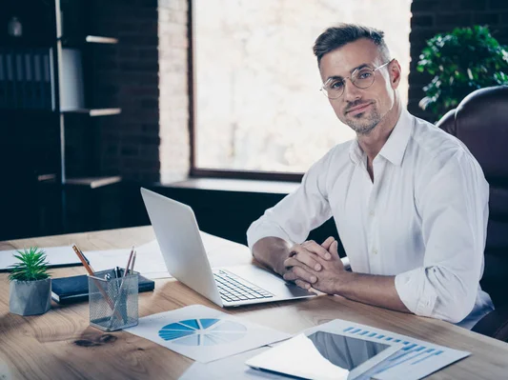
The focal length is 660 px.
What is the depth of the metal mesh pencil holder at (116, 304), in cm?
143.6
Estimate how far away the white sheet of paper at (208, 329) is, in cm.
138.0
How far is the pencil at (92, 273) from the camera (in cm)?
142.8
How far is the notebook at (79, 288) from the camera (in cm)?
165.6
